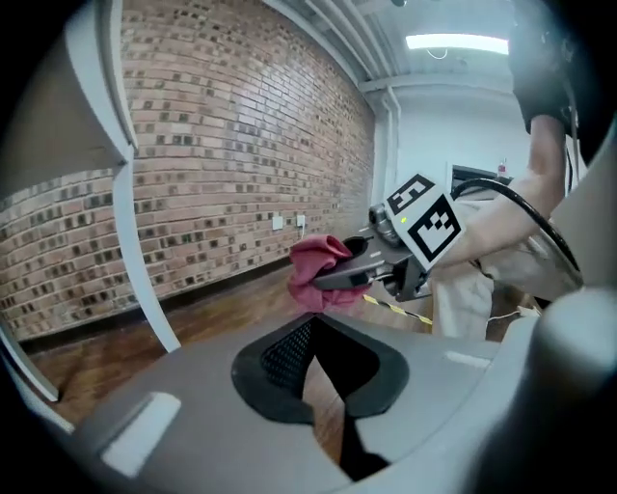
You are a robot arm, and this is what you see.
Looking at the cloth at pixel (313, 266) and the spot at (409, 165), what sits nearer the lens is the cloth at pixel (313, 266).
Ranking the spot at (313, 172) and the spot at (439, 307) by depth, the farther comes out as the spot at (313, 172).
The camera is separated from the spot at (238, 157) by 74 cm.
